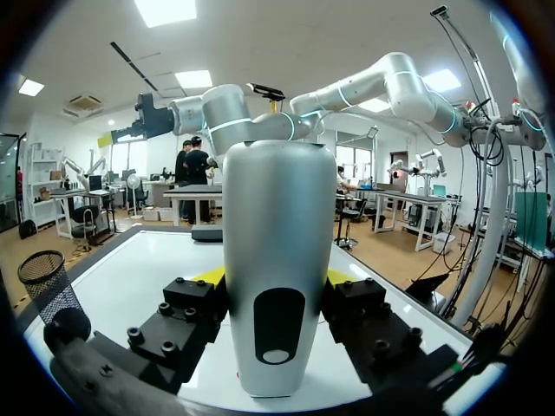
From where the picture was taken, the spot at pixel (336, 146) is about 5.22 metres away.
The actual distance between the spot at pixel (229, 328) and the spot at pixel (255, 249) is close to 0.17 metres.
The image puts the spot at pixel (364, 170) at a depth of 4.56 metres.
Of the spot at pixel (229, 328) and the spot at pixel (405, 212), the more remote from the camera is the spot at pixel (405, 212).
